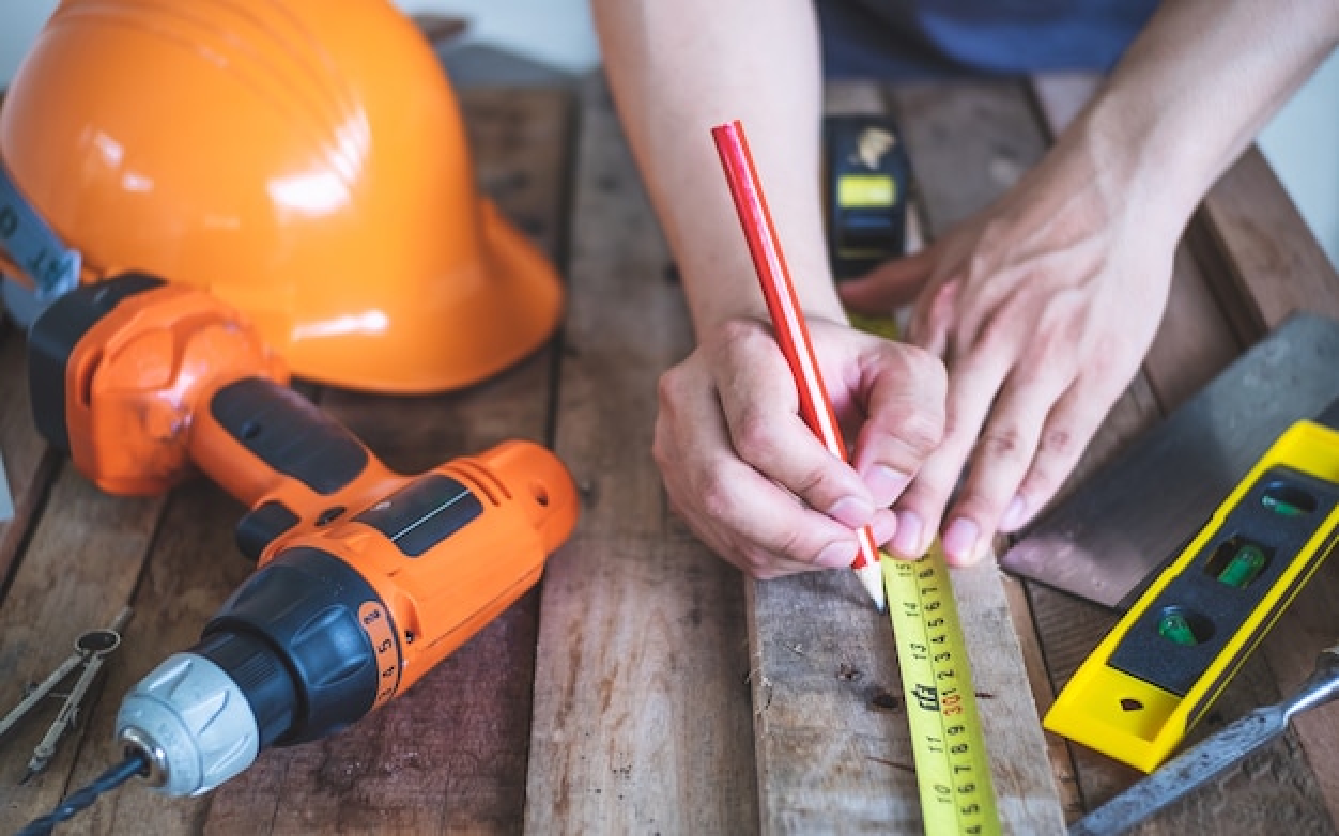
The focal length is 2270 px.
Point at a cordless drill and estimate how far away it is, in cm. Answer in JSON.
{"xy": [302, 527], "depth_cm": 76.7}
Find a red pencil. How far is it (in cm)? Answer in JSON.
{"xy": [790, 317], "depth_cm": 74.8}
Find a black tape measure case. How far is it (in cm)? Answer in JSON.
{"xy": [865, 191], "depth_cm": 92.6}
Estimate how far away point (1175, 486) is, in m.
0.816
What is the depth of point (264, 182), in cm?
84.4
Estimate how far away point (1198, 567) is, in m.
0.766
